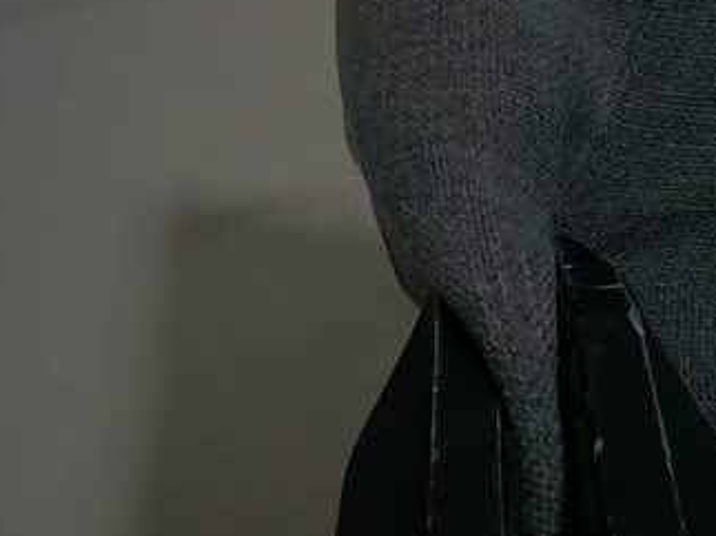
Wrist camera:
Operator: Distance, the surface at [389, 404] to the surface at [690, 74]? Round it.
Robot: around 6 cm
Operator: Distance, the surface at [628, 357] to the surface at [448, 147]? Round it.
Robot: around 3 cm
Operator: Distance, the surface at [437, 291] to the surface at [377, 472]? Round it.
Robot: around 2 cm
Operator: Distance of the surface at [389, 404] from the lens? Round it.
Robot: around 8 cm
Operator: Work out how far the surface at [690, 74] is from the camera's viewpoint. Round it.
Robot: around 11 cm
